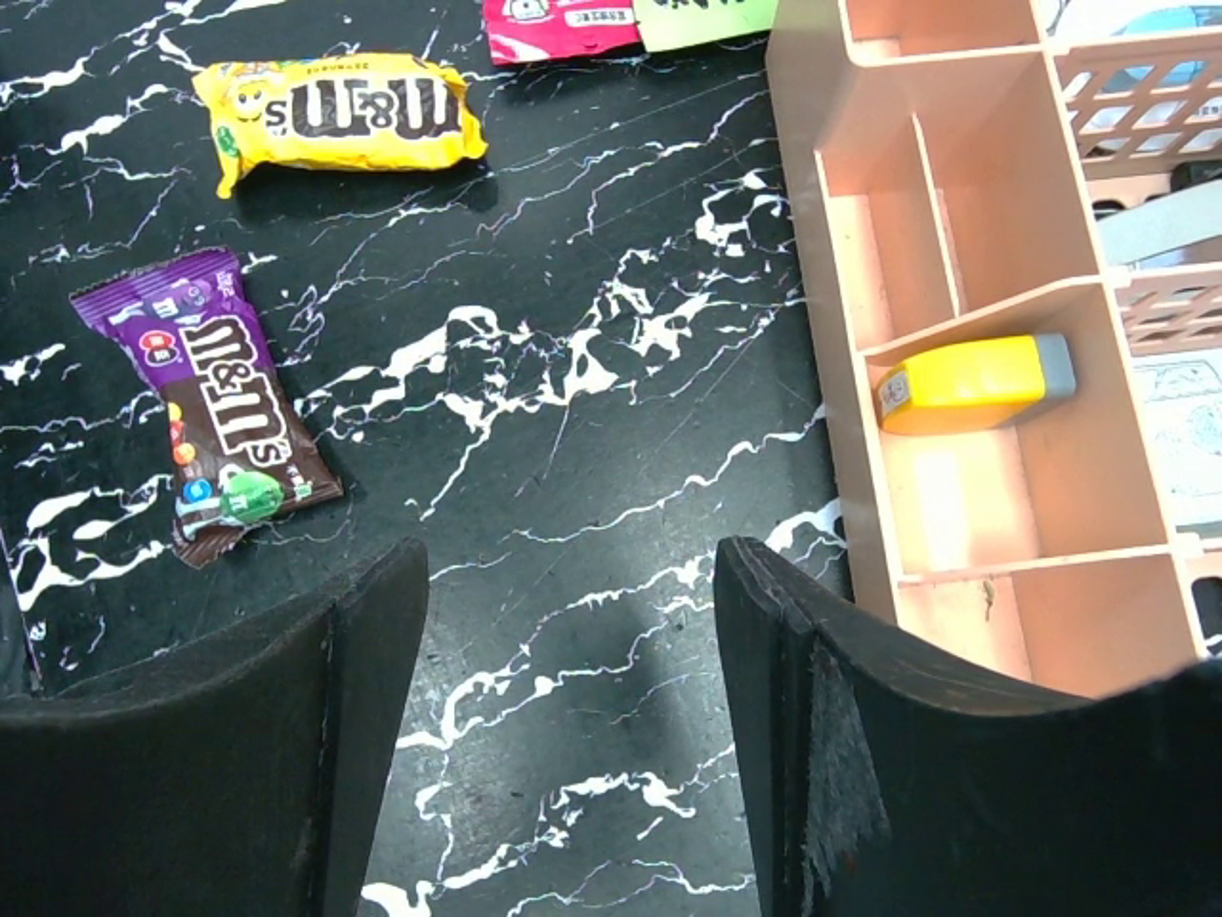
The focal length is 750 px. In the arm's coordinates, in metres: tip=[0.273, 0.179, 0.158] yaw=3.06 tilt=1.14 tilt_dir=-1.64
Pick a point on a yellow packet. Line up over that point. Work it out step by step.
Yellow packet: at (375, 113)
Where the gripper would land: (591, 604)
Offset right in the picture: about -0.088 m
Offset up in the picture: about 0.197 m
Picture right, in the arm's axes = (cos(yaw), sin(yaw)) = (cos(3.06), sin(3.06)) = (-0.997, 0.082)
Picture up, in the arm's axes = (-sin(yaw), cos(yaw)) = (-0.082, -0.997)
Move = offset right * picture right + offset up * picture up = -0.088 * (-0.997, 0.082) + 0.197 * (-0.082, -0.997) = (0.072, -0.204) m
Goal = tip + move = (0.273, 0.179) + (0.072, -0.204) = (0.345, -0.025) m
Length of the move = sqrt(0.072^2 + (-0.204)^2) = 0.216 m
Lined up already (within 0.02 m)? 0.216 >= 0.02, so no
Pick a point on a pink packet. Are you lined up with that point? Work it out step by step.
Pink packet: at (527, 29)
Where the gripper would land: (591, 604)
Offset right in the picture: about -0.027 m
Offset up in the picture: about 0.244 m
Picture right, in the arm's axes = (cos(yaw), sin(yaw)) = (cos(3.06), sin(3.06)) = (-0.997, 0.082)
Picture up, in the arm's axes = (-sin(yaw), cos(yaw)) = (-0.082, -0.997)
Move = offset right * picture right + offset up * picture up = -0.027 * (-0.997, 0.082) + 0.244 * (-0.082, -0.997) = (0.007, -0.245) m
Goal = tip + move = (0.273, 0.179) + (0.007, -0.245) = (0.280, -0.066) m
Length of the move = sqrt(0.007^2 + (-0.245)^2) = 0.245 m
Lined up (within 0.02 m)? 0.245 >= 0.02, so no
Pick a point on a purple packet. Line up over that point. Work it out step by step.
Purple packet: at (249, 463)
Where the gripper would land: (591, 604)
Offset right in the picture: about -0.124 m
Offset up in the picture: about 0.049 m
Picture right, in the arm's axes = (cos(yaw), sin(yaw)) = (cos(3.06), sin(3.06)) = (-0.997, 0.082)
Picture up, in the arm's axes = (-sin(yaw), cos(yaw)) = (-0.082, -0.997)
Move = offset right * picture right + offset up * picture up = -0.124 * (-0.997, 0.082) + 0.049 * (-0.082, -0.997) = (0.120, -0.059) m
Goal = tip + move = (0.273, 0.179) + (0.120, -0.059) = (0.393, 0.120) m
Length of the move = sqrt(0.120^2 + (-0.059)^2) = 0.134 m
Lined up already (within 0.02 m)? 0.134 >= 0.02, so no
